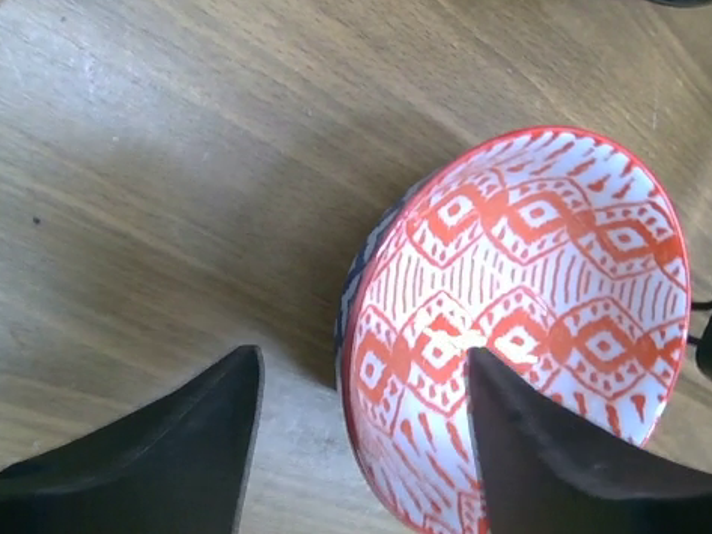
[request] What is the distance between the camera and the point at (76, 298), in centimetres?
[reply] It's roughly 16.3 cm from the lens.
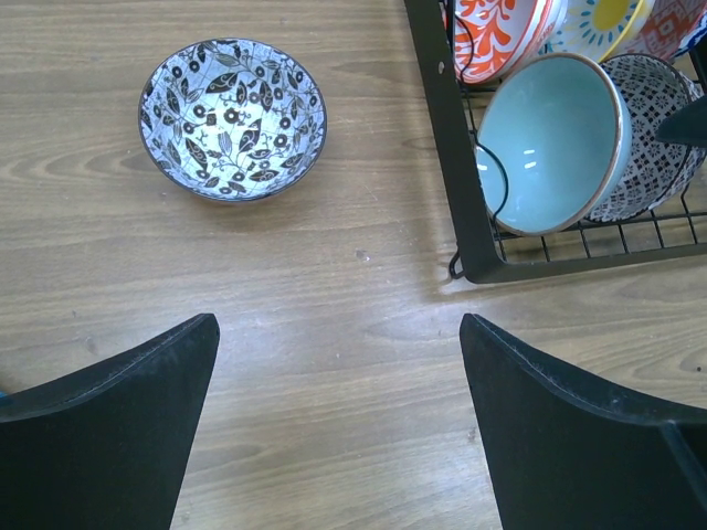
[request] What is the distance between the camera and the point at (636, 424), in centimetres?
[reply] It's roughly 5.7 cm from the lens.
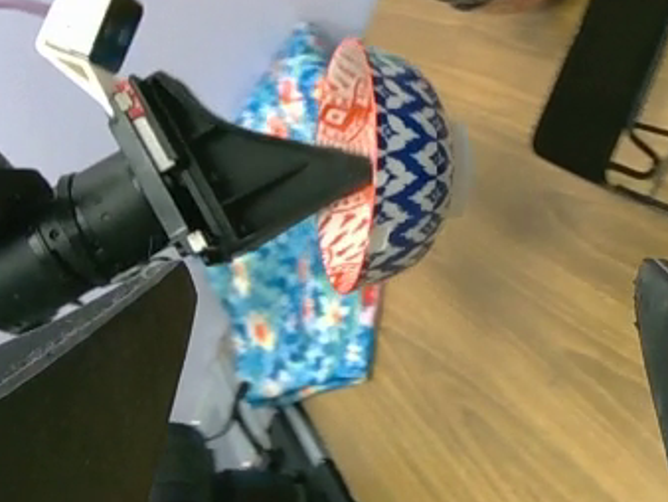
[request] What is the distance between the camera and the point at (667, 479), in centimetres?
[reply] It's roughly 32.5 cm from the lens.
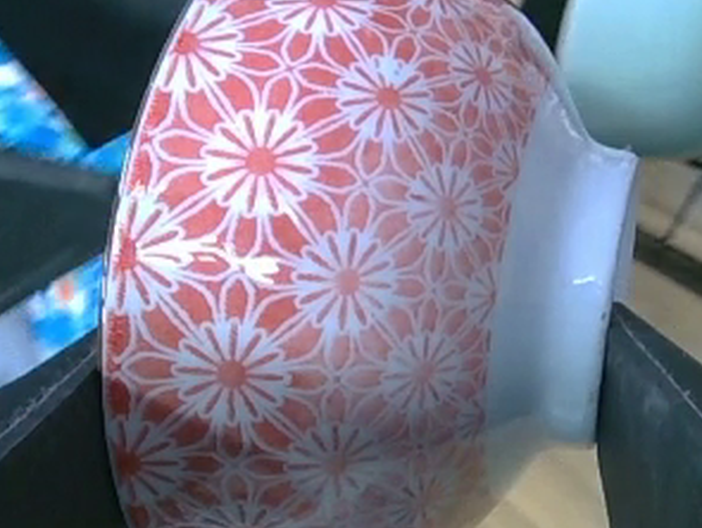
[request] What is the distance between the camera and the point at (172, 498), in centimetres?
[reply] It's roughly 11.8 cm from the lens.
